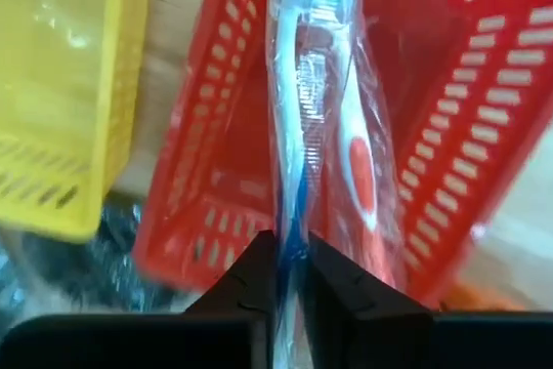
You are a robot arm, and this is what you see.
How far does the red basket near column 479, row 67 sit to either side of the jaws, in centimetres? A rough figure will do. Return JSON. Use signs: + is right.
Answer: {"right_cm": 8}
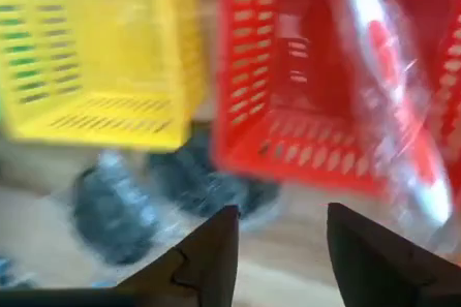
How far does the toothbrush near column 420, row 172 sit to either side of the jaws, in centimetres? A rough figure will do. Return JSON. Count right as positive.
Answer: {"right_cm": 5}
